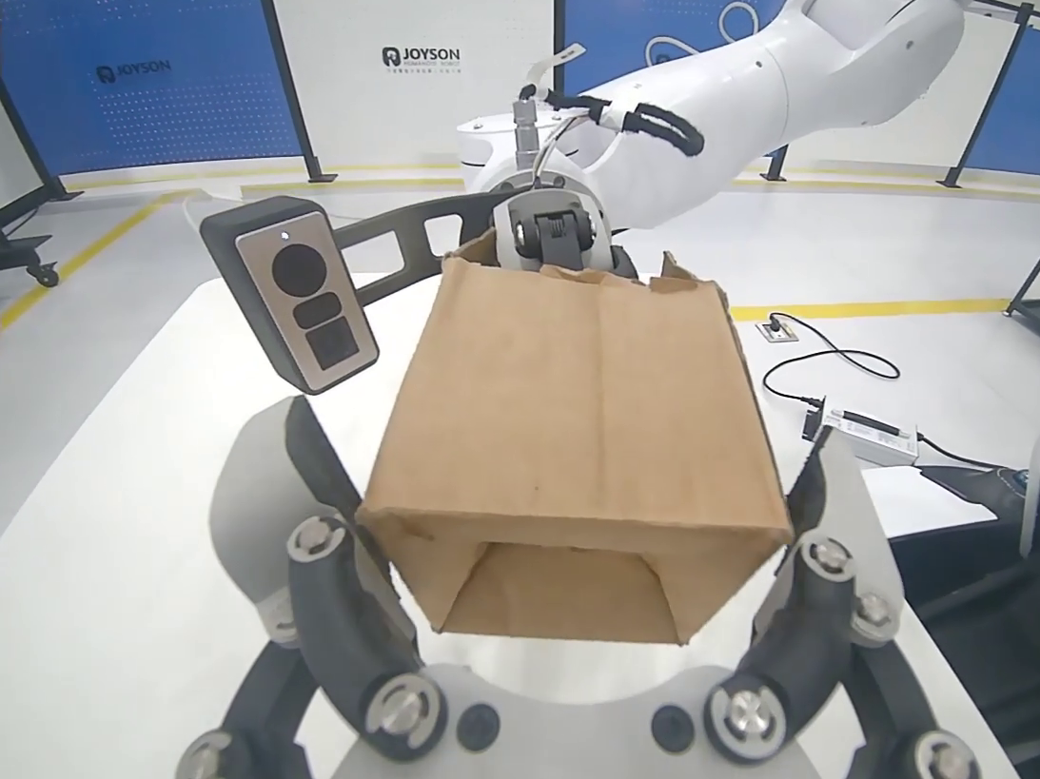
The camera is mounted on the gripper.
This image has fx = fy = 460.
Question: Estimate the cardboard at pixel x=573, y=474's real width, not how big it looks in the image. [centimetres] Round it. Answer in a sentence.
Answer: Width-wise, the cardboard at pixel x=573, y=474 comes in at 8 centimetres.

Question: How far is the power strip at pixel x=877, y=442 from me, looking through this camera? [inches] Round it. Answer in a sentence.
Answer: From the viewpoint of this photo, the power strip at pixel x=877, y=442 is 45 inches away.

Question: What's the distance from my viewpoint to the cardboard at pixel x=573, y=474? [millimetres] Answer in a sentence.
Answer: Along the camera's viewing axis, the cardboard at pixel x=573, y=474 is 89 millimetres out.

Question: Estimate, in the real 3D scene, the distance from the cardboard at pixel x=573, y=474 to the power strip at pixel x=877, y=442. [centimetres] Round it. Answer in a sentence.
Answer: The cardboard at pixel x=573, y=474 and the power strip at pixel x=877, y=442 are 130 centimetres apart.

